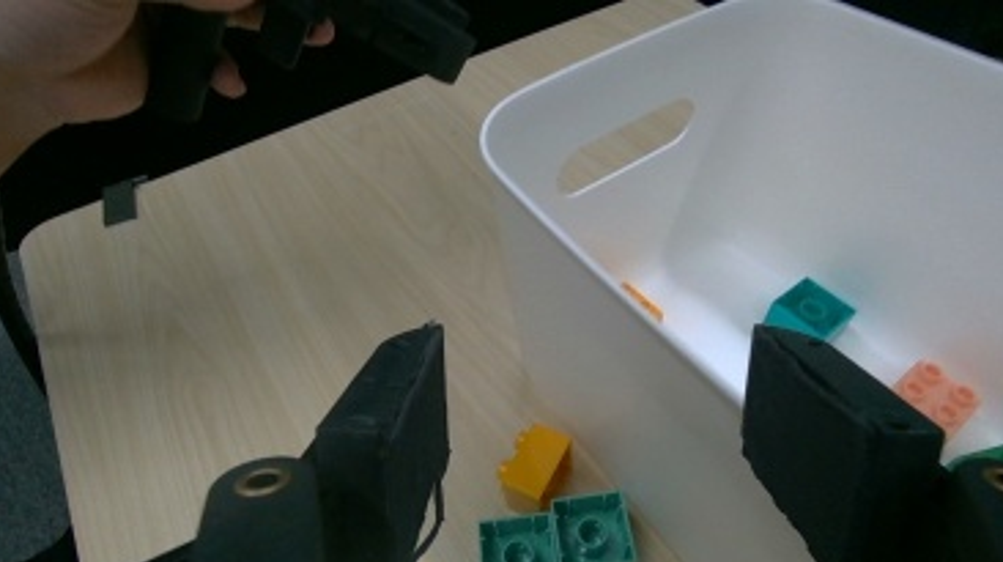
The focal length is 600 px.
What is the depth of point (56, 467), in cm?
102.1
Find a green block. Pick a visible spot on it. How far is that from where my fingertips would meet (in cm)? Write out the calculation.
Where the fingertips would meet: at (591, 363), depth ≈ 11.2 cm
Green block: at (596, 538), depth ≈ 25.4 cm
Forward = object depth − fingertip depth = 25.4 − 11.2 = 14.2 cm
Right of the fingertips ≈ 1.3 cm
Down from the fingertips ≈ 8.3 cm
Total distance = √(forward² + right² + down²) = √(14.2² + 1.3² + 8.3²) = 16.5 cm
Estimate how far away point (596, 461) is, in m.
0.289
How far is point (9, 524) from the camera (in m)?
0.967
